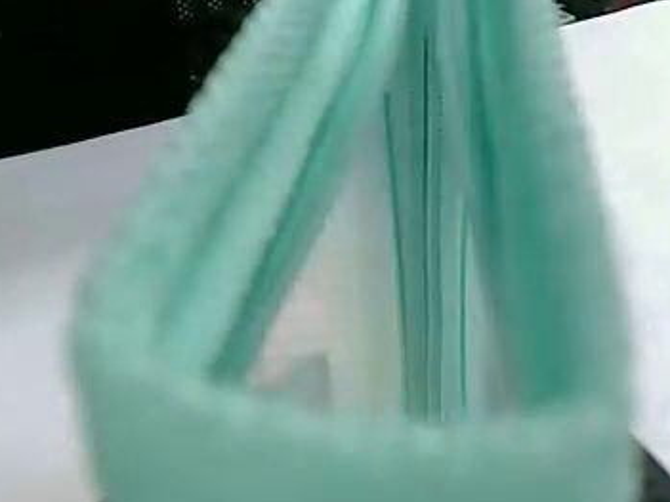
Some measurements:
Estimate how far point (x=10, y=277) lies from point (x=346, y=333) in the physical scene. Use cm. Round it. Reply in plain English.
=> Around 15 cm, point to point.
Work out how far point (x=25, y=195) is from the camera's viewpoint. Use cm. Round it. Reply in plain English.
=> The camera is 42 cm from point (x=25, y=195).
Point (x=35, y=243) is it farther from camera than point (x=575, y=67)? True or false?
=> False
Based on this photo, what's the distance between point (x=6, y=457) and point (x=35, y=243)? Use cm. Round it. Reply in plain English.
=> Somewhere around 12 cm.
